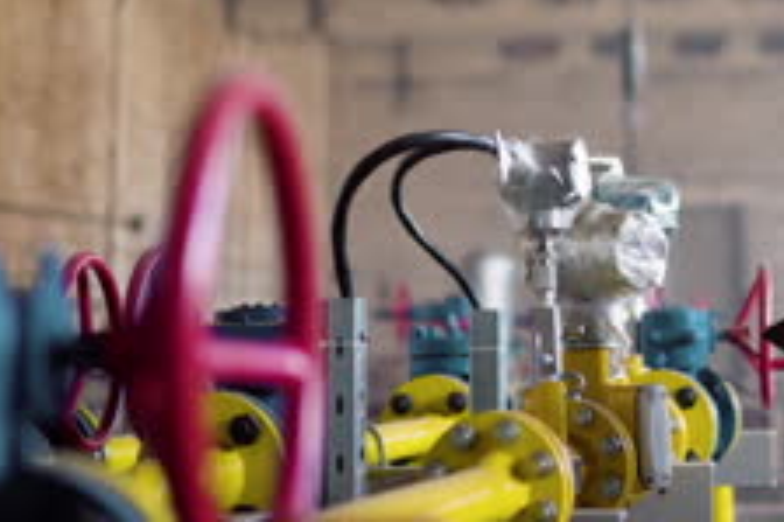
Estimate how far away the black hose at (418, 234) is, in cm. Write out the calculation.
Edges: (485, 140), (471, 306)
Actual span ≈ 27.1 cm
Span in pixels = √((485 − 471)² + (306 − 140)²) = 167 px
Focal length ≈ 1910 px
Depth = focal length × actual span ÷ span in pixels = 1910 × 27.1 ÷ 167 = 309.9 cm
